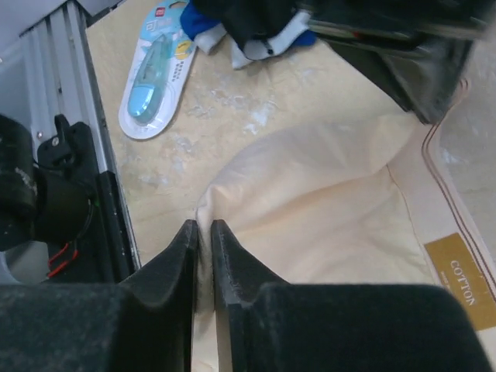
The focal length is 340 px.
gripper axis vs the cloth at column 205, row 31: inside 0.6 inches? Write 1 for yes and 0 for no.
0
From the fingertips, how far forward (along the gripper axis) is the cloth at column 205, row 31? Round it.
9 inches
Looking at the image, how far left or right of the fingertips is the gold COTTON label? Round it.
Right: 6 inches
